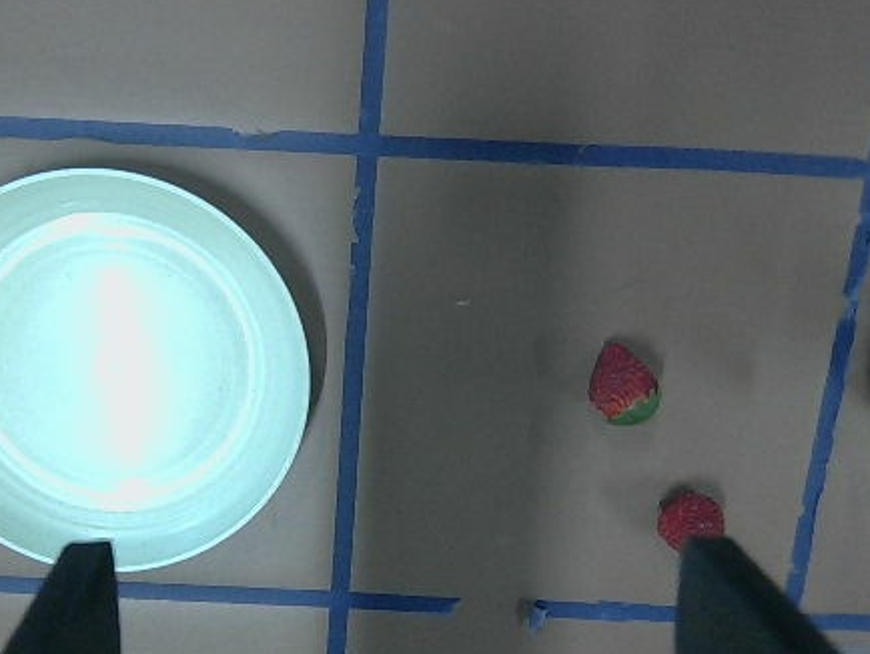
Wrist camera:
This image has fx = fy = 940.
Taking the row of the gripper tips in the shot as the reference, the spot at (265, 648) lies below it.
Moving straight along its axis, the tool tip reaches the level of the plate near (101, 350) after 295 mm.
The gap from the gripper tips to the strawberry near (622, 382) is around 310 mm.
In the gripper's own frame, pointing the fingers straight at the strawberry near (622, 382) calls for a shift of 120 mm to the right and 41 mm down.
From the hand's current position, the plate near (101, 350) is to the left.
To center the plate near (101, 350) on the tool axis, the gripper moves 129 mm to the left and 29 mm down.
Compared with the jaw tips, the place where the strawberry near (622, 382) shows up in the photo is higher.
